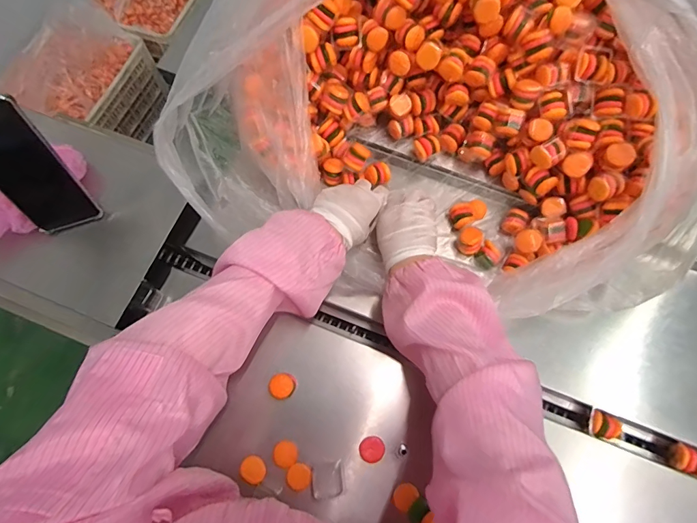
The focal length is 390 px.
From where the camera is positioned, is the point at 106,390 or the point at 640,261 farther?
the point at 640,261

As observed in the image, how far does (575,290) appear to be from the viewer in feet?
1.427

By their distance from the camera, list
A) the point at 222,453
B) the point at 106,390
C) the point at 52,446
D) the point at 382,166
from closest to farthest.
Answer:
the point at 52,446 → the point at 106,390 → the point at 222,453 → the point at 382,166

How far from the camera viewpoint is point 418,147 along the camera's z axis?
1.785 ft

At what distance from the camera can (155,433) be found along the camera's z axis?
28.7 cm

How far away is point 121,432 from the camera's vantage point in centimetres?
27.5

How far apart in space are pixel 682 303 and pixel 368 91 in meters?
0.645

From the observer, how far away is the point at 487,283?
0.492 m

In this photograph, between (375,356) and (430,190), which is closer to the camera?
(375,356)

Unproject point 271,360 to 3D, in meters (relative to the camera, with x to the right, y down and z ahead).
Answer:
(-0.098, 0.125, 0.501)

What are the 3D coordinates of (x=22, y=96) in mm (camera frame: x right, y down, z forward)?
(-963, -487, 1166)

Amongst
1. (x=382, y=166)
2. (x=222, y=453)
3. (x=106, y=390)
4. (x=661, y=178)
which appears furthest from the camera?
(x=382, y=166)

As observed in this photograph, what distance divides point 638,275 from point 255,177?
19.84 inches

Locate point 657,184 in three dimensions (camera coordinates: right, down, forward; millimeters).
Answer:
(323, -80, 412)

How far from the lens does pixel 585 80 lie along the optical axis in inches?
18.70

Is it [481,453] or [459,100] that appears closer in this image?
[481,453]

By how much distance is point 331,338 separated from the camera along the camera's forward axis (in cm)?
50.9

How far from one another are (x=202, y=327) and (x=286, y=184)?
0.210 meters

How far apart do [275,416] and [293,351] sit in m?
0.082

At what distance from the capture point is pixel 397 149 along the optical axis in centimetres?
57.0

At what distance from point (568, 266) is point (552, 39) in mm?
264

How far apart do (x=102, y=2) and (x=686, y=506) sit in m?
2.395

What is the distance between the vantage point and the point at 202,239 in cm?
55.8
